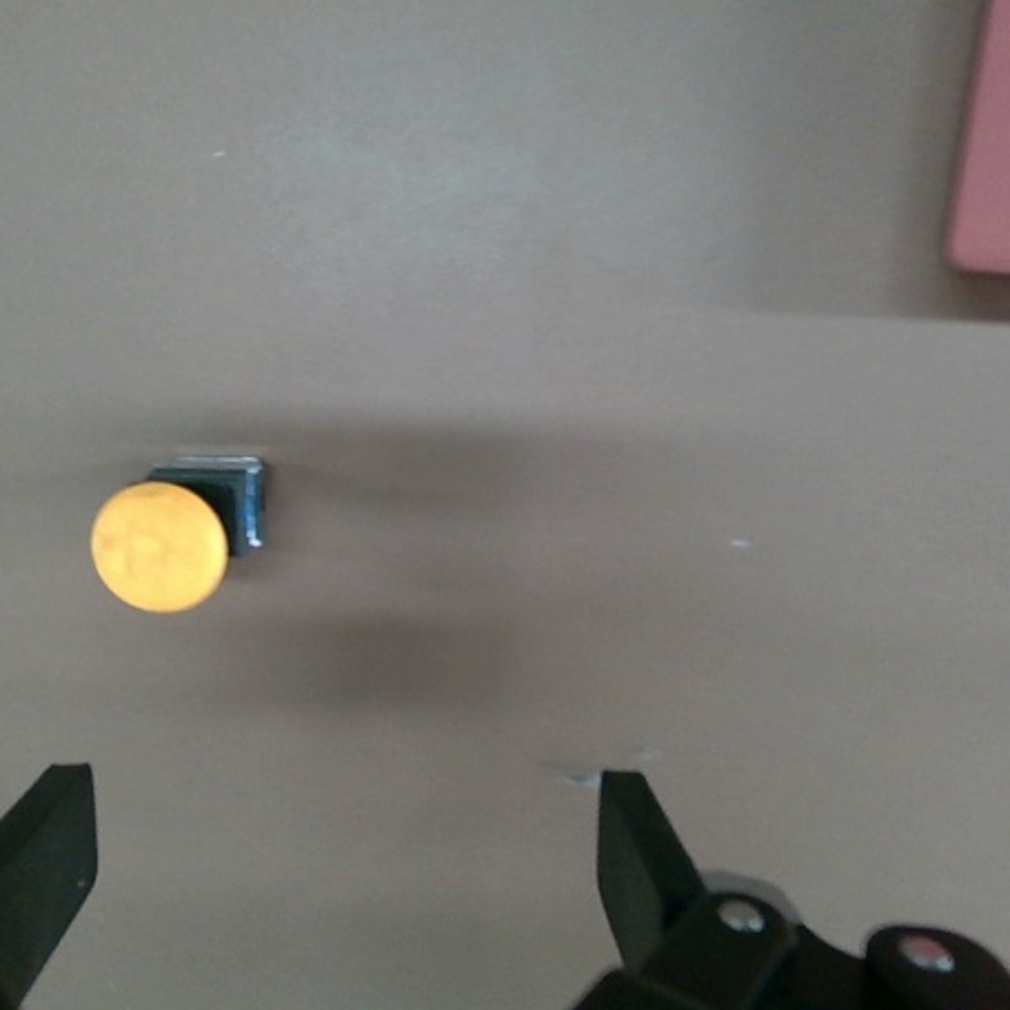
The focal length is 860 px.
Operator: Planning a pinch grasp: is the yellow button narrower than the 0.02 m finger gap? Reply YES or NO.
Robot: NO
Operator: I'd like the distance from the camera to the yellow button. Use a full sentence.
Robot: Seen from the camera, the yellow button lies at a depth of 0.248 m.
